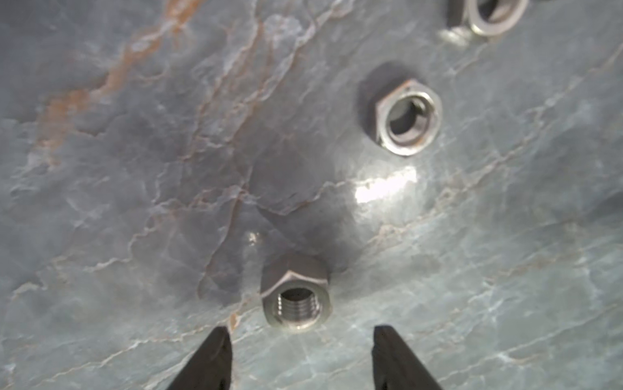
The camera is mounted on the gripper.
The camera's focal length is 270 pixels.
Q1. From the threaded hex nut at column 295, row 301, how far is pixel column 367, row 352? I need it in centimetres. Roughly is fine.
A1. ~5 cm

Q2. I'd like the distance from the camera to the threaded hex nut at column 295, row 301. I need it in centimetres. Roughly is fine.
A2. ~11 cm

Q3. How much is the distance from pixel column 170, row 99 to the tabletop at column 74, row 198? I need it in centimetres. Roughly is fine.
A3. ~5 cm

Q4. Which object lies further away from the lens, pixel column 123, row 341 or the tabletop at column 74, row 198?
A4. pixel column 123, row 341

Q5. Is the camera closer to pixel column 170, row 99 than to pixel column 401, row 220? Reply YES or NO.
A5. YES

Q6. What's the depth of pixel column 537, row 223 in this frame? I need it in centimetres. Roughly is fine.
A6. ~11 cm

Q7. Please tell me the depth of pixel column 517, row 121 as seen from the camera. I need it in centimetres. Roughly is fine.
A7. ~9 cm

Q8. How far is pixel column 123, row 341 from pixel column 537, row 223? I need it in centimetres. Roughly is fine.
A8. ~17 cm

